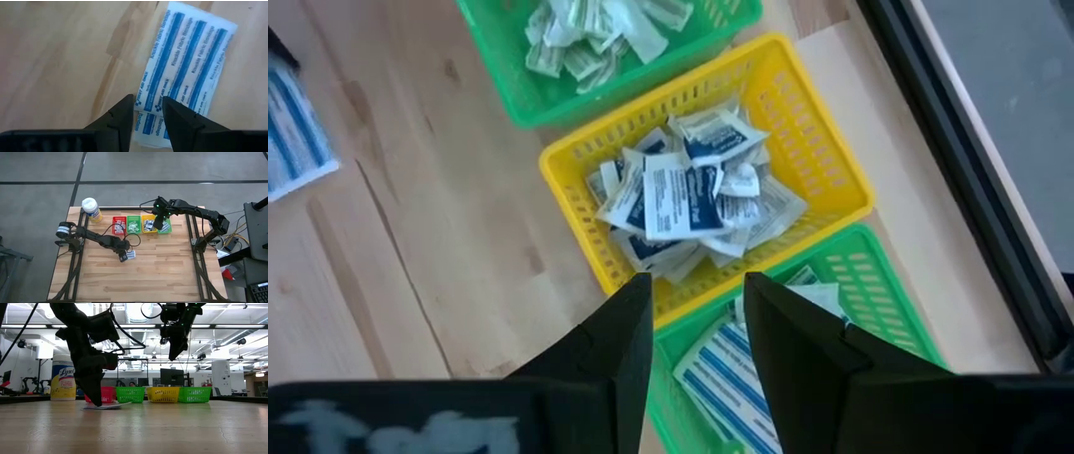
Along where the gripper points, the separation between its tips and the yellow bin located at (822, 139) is 13.9 cm.
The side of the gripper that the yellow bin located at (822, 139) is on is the right.
